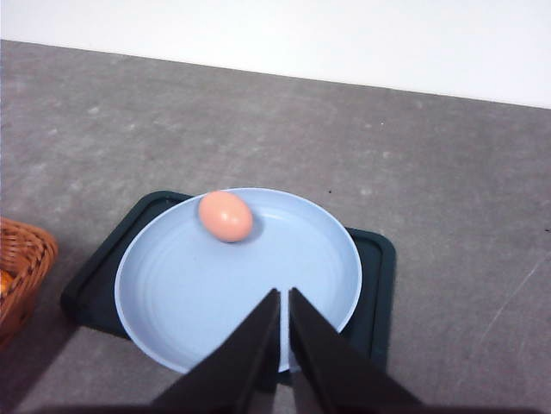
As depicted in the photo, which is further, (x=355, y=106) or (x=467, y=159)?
(x=355, y=106)

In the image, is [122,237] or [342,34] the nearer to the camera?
[122,237]

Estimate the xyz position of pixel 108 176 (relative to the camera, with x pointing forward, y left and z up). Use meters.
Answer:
(0.457, 0.204, 0.035)

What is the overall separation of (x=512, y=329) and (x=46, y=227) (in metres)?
0.44

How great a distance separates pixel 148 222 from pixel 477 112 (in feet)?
1.62

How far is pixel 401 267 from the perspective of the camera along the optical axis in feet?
1.19

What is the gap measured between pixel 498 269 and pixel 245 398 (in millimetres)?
361

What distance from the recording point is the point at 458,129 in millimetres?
549

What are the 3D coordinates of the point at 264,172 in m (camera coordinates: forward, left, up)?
(0.468, 0.022, 0.041)

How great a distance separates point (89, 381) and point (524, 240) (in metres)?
0.41

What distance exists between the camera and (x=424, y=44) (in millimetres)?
589

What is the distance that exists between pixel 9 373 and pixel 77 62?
0.59 m

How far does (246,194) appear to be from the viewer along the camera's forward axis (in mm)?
391

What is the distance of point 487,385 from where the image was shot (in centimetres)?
28.2

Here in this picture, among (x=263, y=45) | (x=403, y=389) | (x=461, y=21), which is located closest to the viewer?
(x=403, y=389)

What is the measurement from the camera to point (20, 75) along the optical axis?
0.66 m

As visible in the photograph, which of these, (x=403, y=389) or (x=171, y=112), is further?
(x=171, y=112)

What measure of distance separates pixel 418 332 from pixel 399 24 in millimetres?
461

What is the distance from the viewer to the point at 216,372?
0.07 m

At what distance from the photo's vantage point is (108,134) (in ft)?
1.73

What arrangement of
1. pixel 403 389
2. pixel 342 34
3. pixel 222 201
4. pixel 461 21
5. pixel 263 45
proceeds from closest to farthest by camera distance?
1. pixel 403 389
2. pixel 222 201
3. pixel 461 21
4. pixel 342 34
5. pixel 263 45

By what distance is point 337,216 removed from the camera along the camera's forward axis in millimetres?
412

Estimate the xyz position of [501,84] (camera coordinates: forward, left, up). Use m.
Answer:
(0.597, -0.333, 0.185)
